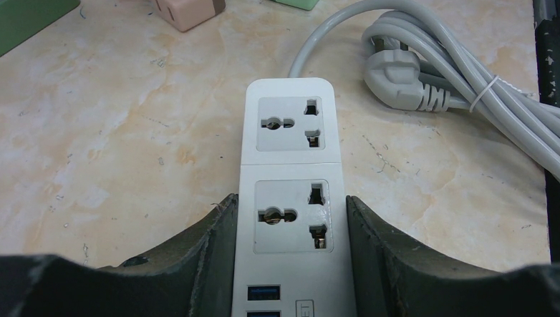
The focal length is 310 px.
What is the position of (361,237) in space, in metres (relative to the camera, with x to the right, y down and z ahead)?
(0.030, 0.029, 0.111)

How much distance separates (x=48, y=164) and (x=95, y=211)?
49 mm

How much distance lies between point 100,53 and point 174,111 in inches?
3.48

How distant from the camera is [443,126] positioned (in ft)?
0.638

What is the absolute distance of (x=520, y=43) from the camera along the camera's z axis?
230mm

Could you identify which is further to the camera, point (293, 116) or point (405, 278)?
point (293, 116)

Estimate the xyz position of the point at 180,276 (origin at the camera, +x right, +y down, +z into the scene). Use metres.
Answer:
(-0.022, 0.026, 0.069)

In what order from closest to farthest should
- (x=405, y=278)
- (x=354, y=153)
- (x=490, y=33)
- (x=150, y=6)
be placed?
(x=405, y=278), (x=354, y=153), (x=490, y=33), (x=150, y=6)

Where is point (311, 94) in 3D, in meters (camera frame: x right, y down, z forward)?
(0.017, -0.035, 0.167)

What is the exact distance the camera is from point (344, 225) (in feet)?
0.430

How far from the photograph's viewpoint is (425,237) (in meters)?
0.160

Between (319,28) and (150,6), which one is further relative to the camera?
(150,6)

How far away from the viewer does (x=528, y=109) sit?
0.159 metres

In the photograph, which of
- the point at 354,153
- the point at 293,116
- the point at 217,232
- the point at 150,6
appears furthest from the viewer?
the point at 150,6

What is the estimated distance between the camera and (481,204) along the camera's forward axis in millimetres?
167

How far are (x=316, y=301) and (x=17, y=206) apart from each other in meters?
0.176

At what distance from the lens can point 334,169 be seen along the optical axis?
0.472 feet

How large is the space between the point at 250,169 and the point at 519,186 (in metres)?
0.155

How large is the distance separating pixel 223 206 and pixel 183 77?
13.2 centimetres

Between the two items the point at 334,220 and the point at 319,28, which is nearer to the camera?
the point at 334,220

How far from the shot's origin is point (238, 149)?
0.192 m

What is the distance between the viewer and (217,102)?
0.212m

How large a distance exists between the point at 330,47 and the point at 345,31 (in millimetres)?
23
